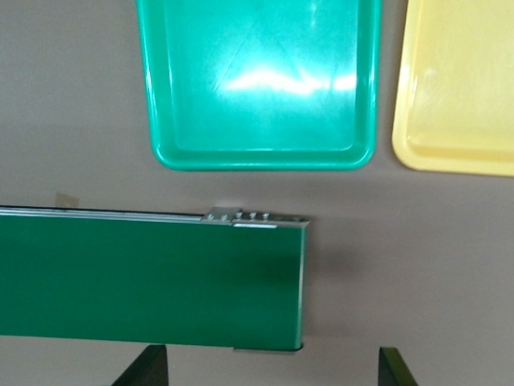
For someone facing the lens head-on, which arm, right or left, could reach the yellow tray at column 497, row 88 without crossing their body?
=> Left
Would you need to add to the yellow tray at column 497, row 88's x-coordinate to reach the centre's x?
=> No
